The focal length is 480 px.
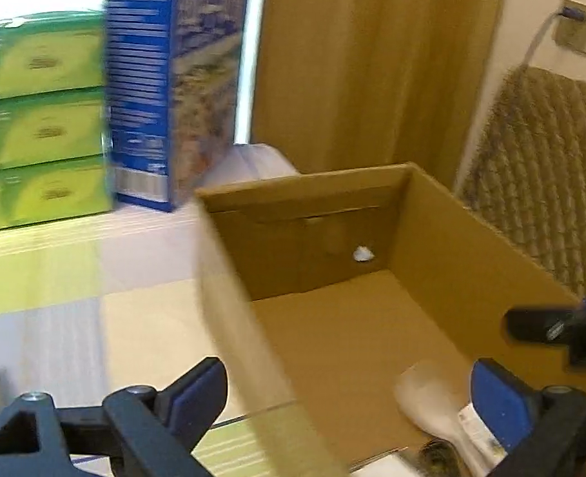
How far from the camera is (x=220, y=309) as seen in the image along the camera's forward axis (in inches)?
13.43

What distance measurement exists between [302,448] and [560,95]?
0.724m

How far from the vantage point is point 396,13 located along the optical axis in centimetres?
72.4

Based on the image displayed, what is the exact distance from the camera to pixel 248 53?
667 mm

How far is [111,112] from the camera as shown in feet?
1.661

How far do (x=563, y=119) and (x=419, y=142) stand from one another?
0.294 meters

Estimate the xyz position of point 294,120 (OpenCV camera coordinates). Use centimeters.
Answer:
(0.1, -18.8, 75.3)

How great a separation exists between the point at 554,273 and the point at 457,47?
0.452 metres

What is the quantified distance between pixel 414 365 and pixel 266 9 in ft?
1.685

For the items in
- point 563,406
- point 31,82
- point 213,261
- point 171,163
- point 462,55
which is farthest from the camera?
point 462,55

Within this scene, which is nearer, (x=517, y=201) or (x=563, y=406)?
(x=563, y=406)

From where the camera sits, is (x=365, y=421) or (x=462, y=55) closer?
(x=365, y=421)

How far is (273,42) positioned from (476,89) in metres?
0.462

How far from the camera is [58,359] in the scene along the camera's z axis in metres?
0.370

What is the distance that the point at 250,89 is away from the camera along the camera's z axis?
69.1 cm

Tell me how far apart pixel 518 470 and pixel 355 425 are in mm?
306

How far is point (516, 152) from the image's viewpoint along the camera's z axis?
78.0 centimetres

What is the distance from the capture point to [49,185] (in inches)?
19.46

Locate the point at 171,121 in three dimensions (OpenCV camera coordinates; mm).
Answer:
(-134, -127, 503)

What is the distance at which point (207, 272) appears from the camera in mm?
358

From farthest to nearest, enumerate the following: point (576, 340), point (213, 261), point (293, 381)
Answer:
point (293, 381) → point (213, 261) → point (576, 340)

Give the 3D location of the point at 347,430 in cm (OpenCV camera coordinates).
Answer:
(3.9, 14.6, 34.7)

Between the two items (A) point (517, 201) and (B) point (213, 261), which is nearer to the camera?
(B) point (213, 261)
